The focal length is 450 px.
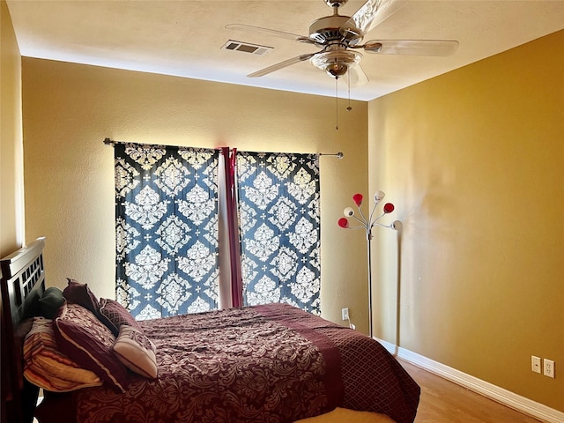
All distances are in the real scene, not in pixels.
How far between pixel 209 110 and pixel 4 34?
1.83 m

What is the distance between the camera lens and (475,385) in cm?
367

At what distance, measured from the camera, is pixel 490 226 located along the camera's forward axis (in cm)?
358

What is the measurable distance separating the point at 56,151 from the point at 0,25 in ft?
4.30

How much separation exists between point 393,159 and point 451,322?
1.67 m

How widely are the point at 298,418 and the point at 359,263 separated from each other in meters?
2.73

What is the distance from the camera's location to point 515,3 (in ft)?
8.45

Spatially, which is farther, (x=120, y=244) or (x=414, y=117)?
(x=414, y=117)

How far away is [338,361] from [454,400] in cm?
153

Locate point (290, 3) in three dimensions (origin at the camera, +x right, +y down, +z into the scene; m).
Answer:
(0.05, -1.15, 2.50)

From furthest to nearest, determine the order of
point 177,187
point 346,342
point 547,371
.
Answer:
point 177,187 → point 547,371 → point 346,342

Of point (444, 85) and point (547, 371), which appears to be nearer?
point (547, 371)

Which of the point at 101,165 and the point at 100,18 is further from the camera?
the point at 101,165

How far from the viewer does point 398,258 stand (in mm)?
4508

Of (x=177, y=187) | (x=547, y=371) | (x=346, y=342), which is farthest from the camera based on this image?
(x=177, y=187)

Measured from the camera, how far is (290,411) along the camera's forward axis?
228 centimetres

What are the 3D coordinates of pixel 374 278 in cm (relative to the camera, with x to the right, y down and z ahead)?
(100, 72, 486)

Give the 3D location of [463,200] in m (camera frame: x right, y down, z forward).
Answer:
(1.52, -0.09, 3.81)

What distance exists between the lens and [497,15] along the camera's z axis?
2.72 metres

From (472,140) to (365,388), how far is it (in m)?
2.28

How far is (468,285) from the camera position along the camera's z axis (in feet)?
12.4

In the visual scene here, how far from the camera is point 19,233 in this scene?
10.1ft

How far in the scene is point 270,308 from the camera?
3.55 metres
